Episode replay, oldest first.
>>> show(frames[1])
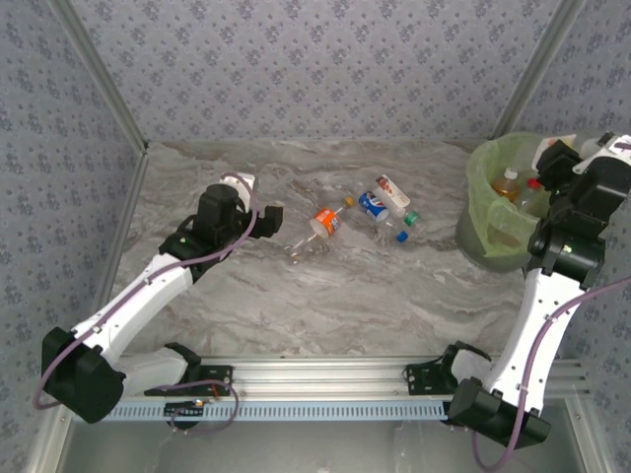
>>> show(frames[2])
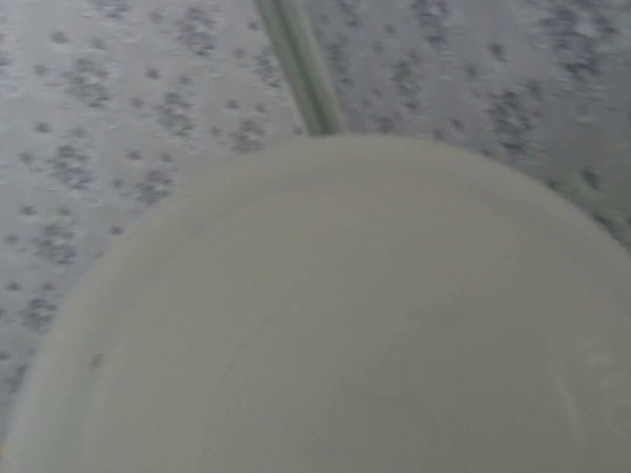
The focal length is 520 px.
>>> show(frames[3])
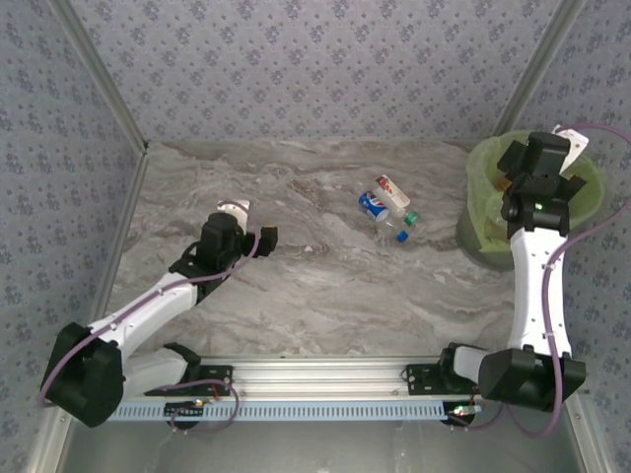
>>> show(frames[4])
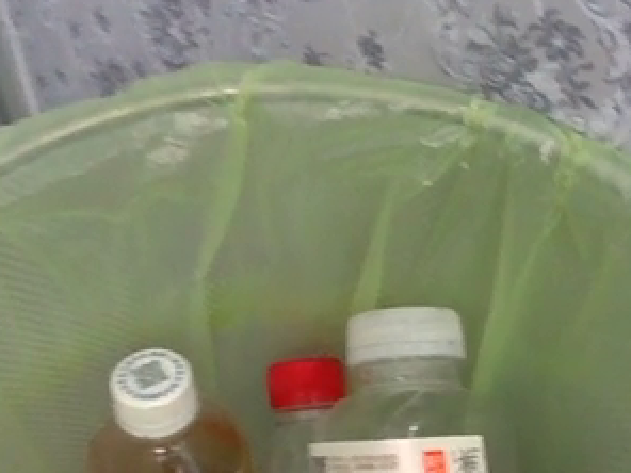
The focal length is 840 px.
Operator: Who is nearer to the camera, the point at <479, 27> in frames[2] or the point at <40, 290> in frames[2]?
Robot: The point at <479, 27> in frames[2] is nearer.
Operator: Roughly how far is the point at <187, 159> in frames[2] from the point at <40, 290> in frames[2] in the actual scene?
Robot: About 0.210 m, straight-line.
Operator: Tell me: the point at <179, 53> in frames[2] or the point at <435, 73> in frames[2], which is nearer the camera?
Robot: The point at <435, 73> in frames[2] is the nearer one.
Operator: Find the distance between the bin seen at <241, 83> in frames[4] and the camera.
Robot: I'd say 0.255 m.
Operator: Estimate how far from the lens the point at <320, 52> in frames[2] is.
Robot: Looks like 0.519 m.
